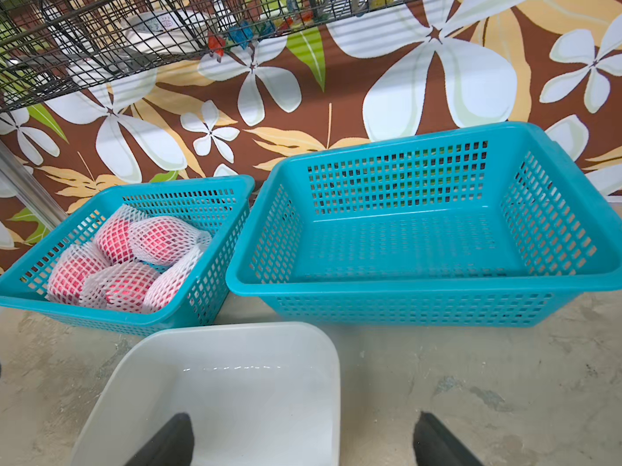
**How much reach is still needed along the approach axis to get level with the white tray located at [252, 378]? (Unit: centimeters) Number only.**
18.7

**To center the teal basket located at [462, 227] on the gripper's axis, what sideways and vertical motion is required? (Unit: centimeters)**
right: 22.5, down: 5.8

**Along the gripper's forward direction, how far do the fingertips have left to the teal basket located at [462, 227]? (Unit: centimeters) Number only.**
33.5

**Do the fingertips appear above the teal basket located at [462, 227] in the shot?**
no

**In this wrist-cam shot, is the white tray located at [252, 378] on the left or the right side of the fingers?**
left

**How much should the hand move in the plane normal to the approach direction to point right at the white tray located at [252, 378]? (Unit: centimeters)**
left: 5.9, down: 17.8

